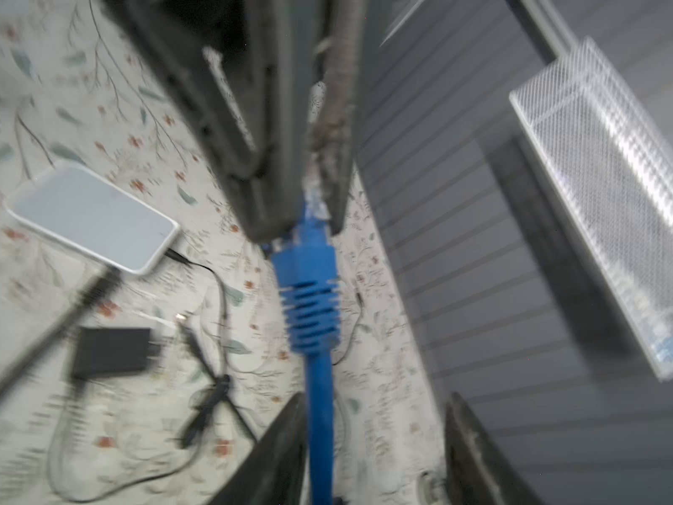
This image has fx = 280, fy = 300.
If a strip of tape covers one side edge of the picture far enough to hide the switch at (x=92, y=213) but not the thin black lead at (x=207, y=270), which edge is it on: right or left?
Left

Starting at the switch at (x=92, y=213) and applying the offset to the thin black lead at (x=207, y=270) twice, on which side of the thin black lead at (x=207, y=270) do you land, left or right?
Right

